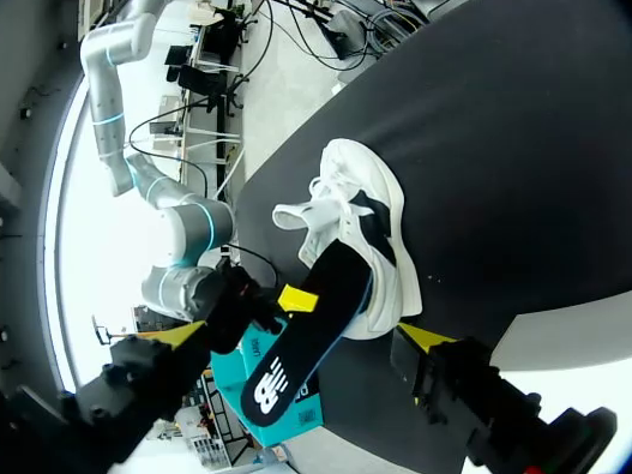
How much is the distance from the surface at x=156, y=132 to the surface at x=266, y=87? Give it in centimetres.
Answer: That's roughly 174.8 centimetres.
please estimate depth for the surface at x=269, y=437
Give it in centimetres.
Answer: Roughly 40.1 centimetres.
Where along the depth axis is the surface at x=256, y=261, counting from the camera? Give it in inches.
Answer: The depth is 29.1 inches.
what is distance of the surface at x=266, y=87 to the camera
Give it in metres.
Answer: Close to 2.387 metres.
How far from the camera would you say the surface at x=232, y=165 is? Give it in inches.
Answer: Looks like 125.7 inches.
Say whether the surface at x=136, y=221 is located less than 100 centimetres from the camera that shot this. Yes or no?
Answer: no
